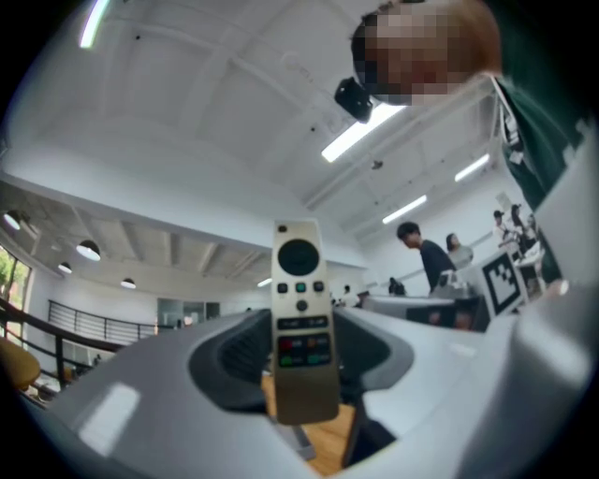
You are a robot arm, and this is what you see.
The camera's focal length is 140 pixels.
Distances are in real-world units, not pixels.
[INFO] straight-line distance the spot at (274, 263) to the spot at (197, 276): 7.08 metres
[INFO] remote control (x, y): (301, 323)
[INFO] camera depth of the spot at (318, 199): 3.15 metres
